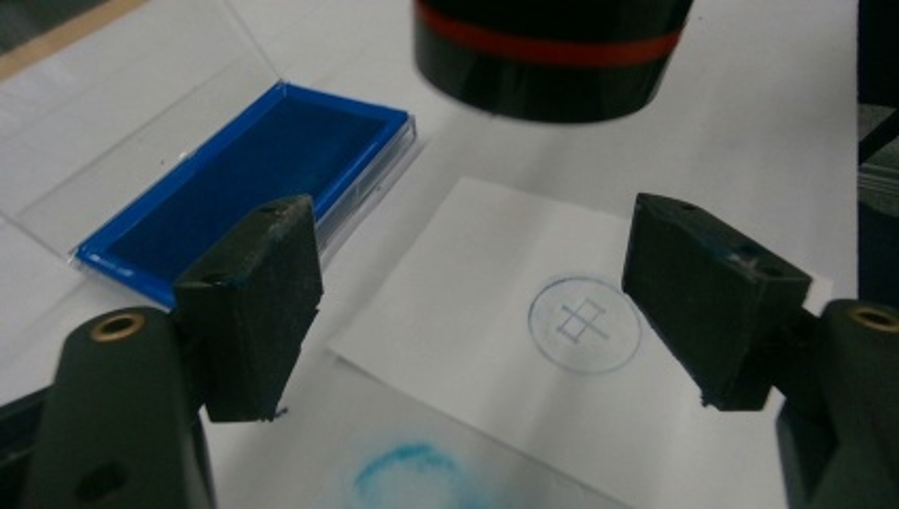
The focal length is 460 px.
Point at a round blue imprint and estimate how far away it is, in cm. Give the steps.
Position in the image: (582, 323)
Opposite edges: (535, 300), (636, 350)
Size in the image = √((636 - 535)² + (350 - 300)²) = 113 px
Actual size ≈ 3.9 cm
Depth = focal length × actual size / size in the image = 460 × 3.9 / 113 = 15.9 cm
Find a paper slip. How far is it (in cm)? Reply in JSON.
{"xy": [509, 319], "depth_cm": 17.0}
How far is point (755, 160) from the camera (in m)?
0.209
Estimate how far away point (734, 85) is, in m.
0.244
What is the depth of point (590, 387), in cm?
15.1
